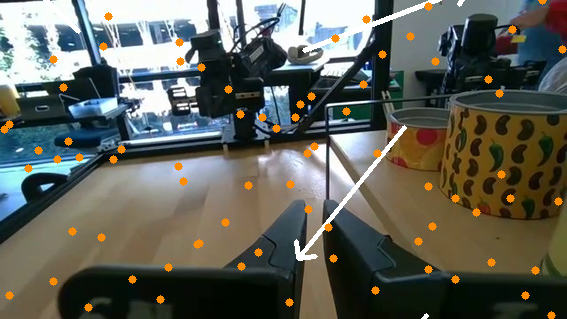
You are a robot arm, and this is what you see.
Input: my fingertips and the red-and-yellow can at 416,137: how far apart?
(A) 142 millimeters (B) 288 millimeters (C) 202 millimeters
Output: A
